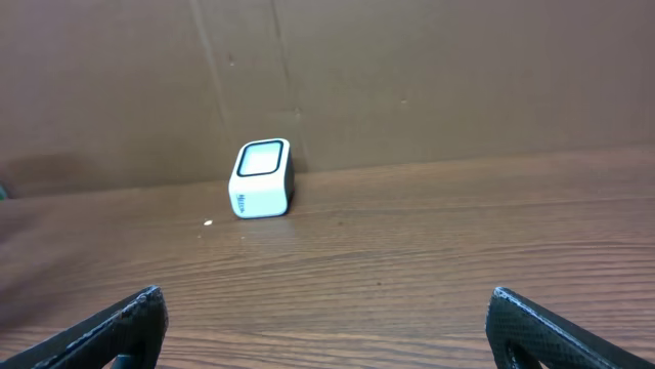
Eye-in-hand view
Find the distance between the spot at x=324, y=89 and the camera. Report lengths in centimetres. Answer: The range from the camera to the spot at x=324, y=89 is 58.8 cm.
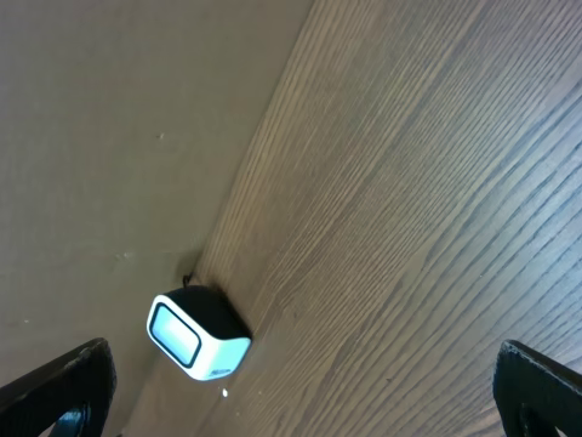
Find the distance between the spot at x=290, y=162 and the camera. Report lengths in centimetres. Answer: The range from the camera to the spot at x=290, y=162 is 45.1 cm.
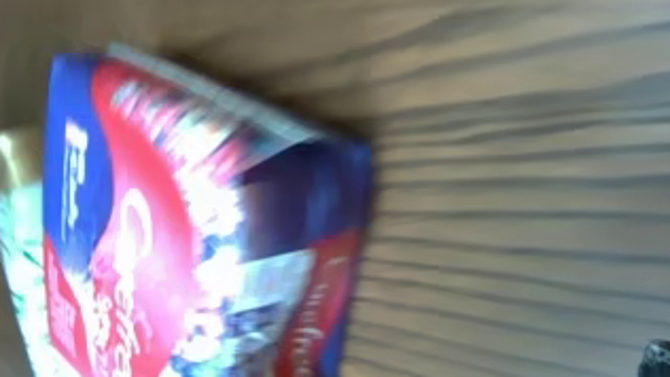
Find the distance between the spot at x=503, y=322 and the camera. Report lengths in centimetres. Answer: The range from the camera to the spot at x=503, y=322 is 20.3 cm.
